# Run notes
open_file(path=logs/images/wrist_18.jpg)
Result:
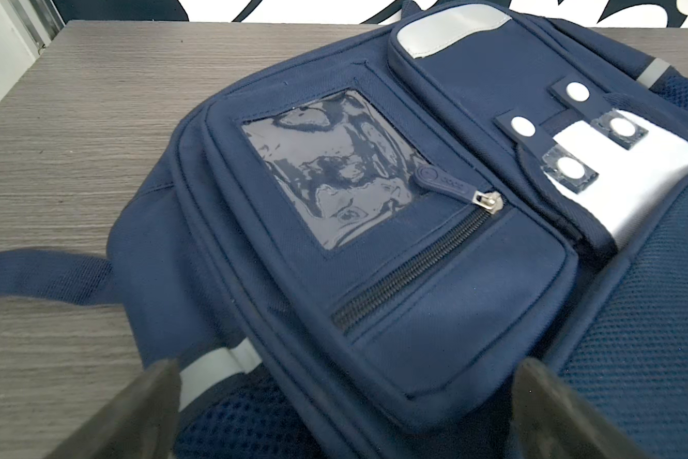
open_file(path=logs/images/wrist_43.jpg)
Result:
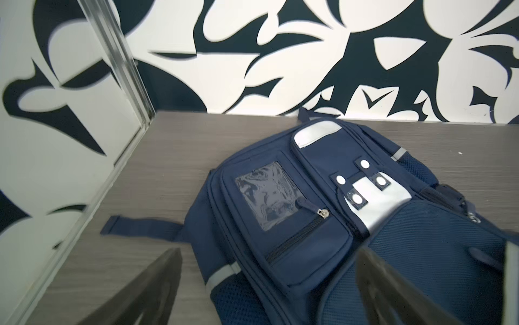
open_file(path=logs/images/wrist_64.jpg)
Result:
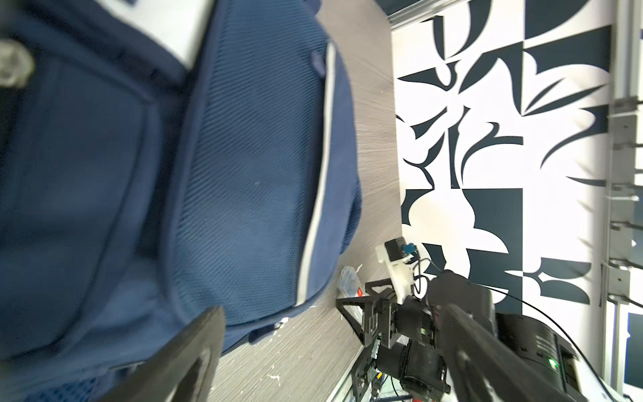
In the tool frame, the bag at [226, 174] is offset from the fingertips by 59 mm left, 37 mm up and 65 mm forward.
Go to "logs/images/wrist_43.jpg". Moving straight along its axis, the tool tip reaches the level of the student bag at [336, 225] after 104 mm.
